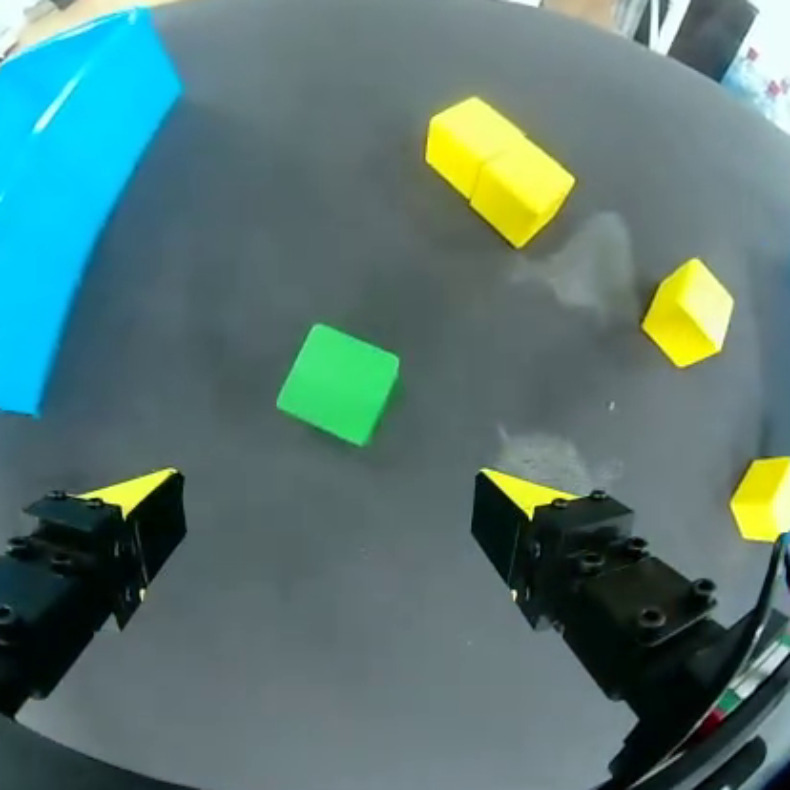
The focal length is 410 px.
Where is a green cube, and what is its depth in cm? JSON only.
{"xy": [340, 378], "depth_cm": 12.1}
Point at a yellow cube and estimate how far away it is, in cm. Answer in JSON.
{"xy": [687, 315], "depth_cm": 11.3}
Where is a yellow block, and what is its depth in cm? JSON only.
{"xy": [468, 134], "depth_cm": 14.0}
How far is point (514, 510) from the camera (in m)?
0.082
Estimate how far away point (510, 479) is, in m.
0.095
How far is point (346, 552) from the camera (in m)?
0.130
